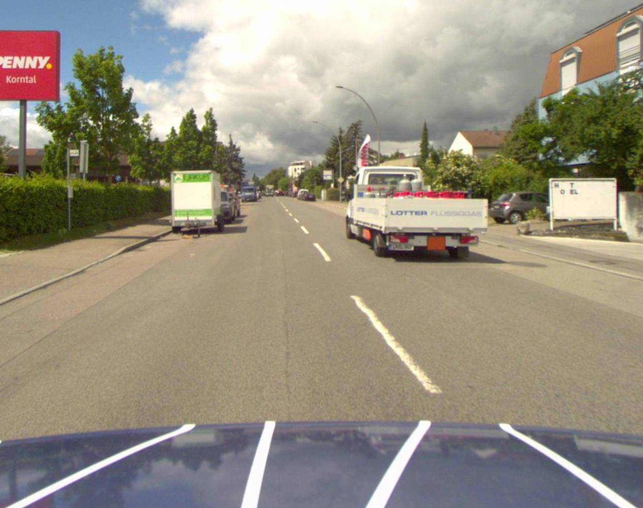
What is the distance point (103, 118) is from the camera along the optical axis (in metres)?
18.2

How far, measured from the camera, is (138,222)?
20592mm

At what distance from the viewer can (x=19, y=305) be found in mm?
6707

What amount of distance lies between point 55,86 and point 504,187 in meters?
27.4

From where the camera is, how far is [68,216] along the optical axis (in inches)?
552

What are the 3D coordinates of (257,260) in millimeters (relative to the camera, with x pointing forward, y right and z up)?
(11085, -1657, -114)

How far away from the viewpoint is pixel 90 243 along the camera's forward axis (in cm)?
1318

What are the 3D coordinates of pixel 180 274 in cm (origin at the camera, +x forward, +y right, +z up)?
(928, -299, -40)

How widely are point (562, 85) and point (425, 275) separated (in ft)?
89.1

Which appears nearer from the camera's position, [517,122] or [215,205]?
[215,205]

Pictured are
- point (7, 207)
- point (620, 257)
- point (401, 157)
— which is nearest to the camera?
point (7, 207)

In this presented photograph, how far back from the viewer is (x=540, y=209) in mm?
21364

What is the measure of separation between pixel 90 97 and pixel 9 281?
1248 centimetres

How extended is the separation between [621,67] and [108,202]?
27.0 m

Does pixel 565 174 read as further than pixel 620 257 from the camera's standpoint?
Yes

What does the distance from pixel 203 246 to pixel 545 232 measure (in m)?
12.1

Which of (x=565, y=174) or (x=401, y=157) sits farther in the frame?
(x=401, y=157)

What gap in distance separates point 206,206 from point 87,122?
7.09 m

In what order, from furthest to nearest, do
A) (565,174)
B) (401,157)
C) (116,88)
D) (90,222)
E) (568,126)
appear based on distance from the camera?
(401,157) > (565,174) > (568,126) > (116,88) > (90,222)

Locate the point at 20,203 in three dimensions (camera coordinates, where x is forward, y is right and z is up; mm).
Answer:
(11312, -8128, 1318)

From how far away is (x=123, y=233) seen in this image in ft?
54.0

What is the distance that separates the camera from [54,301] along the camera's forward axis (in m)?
7.06

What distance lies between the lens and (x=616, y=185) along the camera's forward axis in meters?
17.4
